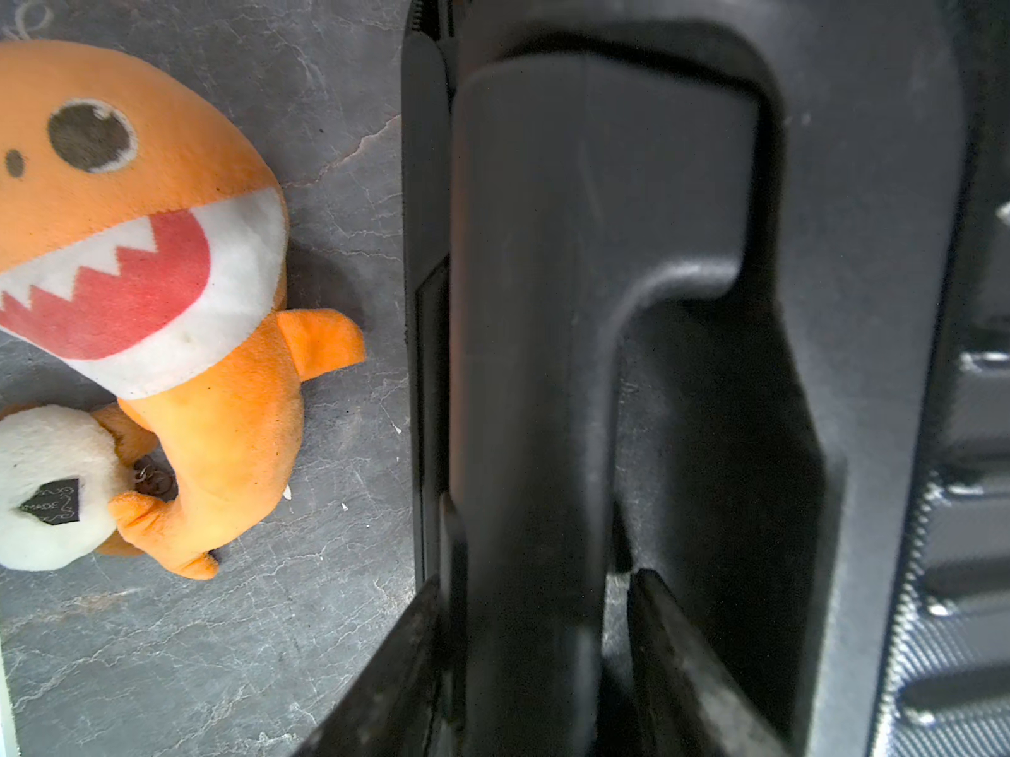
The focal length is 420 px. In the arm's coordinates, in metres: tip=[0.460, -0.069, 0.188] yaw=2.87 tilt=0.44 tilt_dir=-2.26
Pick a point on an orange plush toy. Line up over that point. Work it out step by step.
Orange plush toy: pixel (135, 262)
Where the gripper would land: (491, 434)
Offset right in the image: about -0.126 m
Offset up in the image: about 0.081 m
Image right, in the arm's axes = (cos(yaw), sin(yaw)) = (cos(2.87), sin(2.87)) = (-0.963, 0.268)
Image up, in the arm's axes = (-sin(yaw), cos(yaw)) = (-0.268, -0.963)
Move = offset right * image right + offset up * image up = -0.126 * (-0.963, 0.268) + 0.081 * (-0.268, -0.963) = (0.100, -0.112) m
New position = tip + move = (0.460, -0.069) + (0.100, -0.112) = (0.560, -0.181) m
Length of the move = sqrt(0.100^2 + (-0.112)^2) = 0.150 m
Lined up before moving (within 0.02 m)? 0.150 >= 0.02, so no
